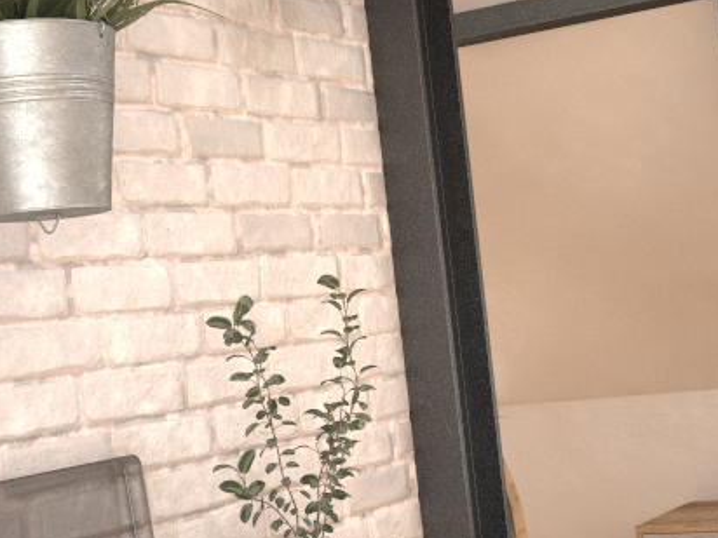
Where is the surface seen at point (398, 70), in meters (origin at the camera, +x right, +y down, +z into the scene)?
(0.07, -0.34, 2.66)

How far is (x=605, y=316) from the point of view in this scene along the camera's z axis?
593 centimetres

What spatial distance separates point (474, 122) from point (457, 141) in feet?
8.28

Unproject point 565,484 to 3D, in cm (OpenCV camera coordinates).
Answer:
(88, 92, 652)

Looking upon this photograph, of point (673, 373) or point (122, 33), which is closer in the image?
point (122, 33)

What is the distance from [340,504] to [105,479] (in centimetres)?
53

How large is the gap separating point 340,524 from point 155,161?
2.18 ft

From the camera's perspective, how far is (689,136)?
4990 mm

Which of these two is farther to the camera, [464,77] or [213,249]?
[464,77]

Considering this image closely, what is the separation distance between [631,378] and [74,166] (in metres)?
4.76

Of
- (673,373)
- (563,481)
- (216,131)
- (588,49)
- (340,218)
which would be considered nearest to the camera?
(216,131)

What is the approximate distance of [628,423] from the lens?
20.8 ft

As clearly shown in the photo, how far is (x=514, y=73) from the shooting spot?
499cm

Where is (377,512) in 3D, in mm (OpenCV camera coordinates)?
(32, 401, 2557)

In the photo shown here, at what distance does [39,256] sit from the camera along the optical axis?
2.00m

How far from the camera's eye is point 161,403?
2158 millimetres

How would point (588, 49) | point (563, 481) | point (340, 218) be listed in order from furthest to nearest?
point (563, 481), point (588, 49), point (340, 218)

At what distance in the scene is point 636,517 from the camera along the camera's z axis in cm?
634

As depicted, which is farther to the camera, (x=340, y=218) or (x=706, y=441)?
(x=706, y=441)

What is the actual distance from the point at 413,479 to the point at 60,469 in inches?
33.7

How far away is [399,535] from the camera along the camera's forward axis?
2604 mm

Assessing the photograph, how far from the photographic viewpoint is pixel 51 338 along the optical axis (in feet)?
6.58

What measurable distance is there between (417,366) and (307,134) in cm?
45
